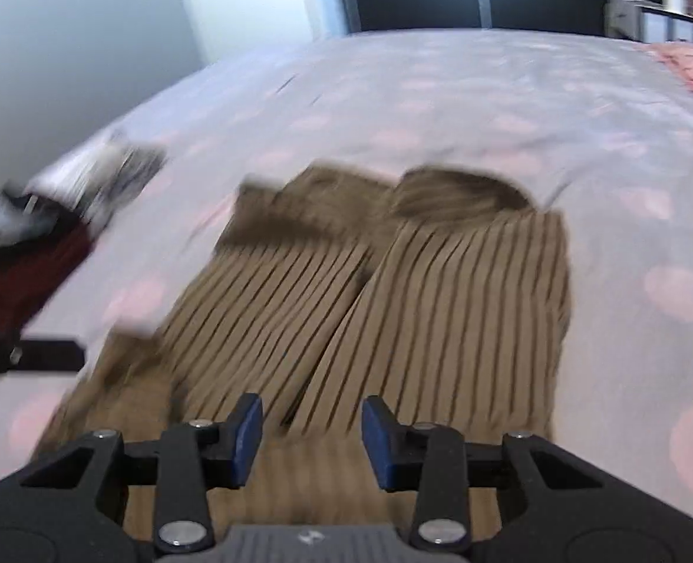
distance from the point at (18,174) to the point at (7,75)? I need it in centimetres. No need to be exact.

around 44 centimetres

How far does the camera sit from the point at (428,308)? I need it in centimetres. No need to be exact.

around 29 centimetres

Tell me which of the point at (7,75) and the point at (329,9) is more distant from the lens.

the point at (329,9)

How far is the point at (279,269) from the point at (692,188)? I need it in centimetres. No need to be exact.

around 49 centimetres

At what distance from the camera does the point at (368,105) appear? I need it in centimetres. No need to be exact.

around 72 centimetres

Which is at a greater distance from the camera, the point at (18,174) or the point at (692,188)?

the point at (18,174)

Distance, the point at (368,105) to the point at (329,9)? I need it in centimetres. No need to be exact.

around 184 centimetres

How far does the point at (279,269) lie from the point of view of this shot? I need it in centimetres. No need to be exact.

around 35 centimetres

